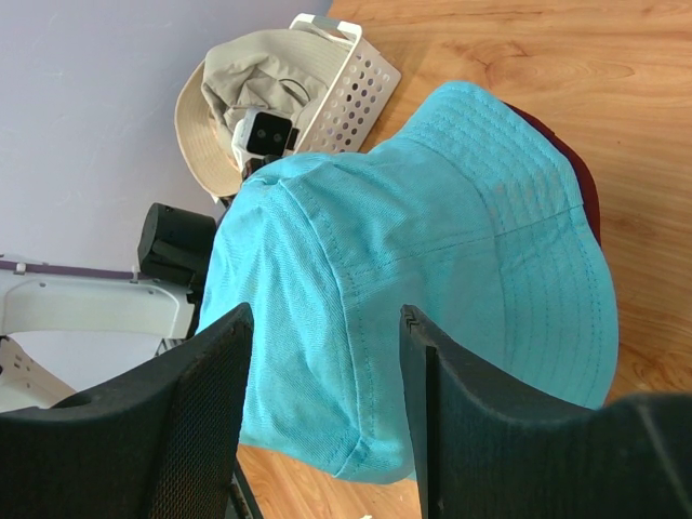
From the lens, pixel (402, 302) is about 18 centimeters away.
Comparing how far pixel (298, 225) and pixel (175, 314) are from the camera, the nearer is pixel (298, 225).
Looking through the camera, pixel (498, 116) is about 23 centimeters away.
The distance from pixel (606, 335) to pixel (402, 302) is 9 centimeters.
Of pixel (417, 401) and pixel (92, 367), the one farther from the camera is pixel (92, 367).
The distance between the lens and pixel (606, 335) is 20 centimeters.
